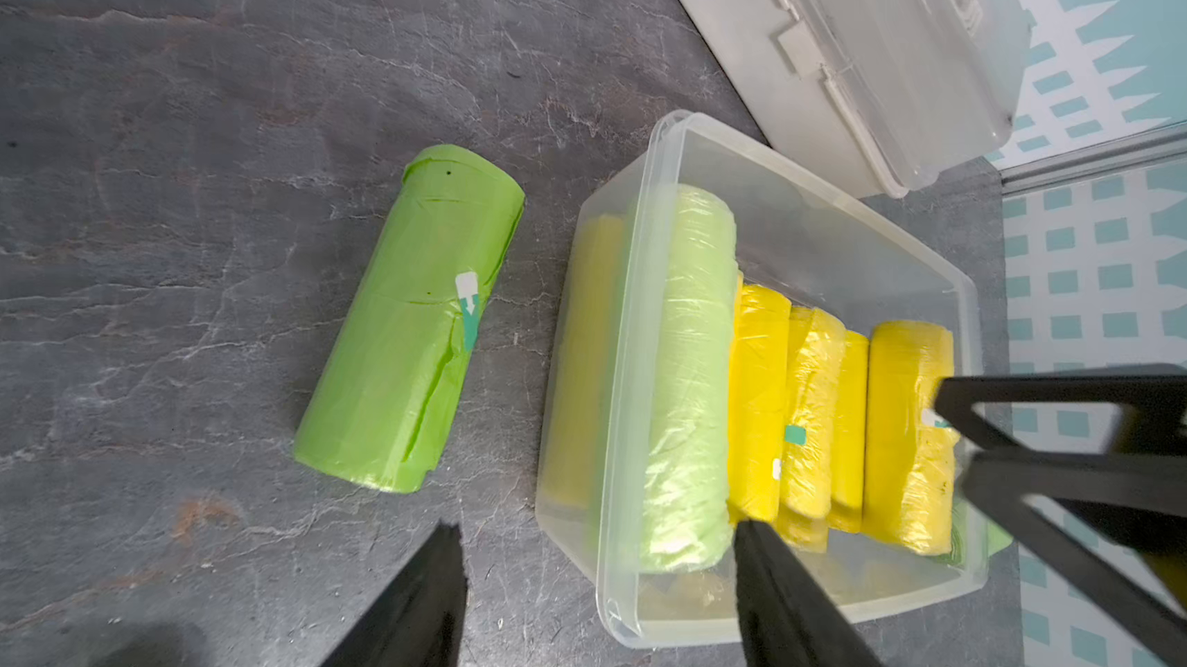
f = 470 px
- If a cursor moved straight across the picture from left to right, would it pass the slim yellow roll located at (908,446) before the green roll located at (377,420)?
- No.
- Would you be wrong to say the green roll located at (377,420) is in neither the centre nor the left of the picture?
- Yes.
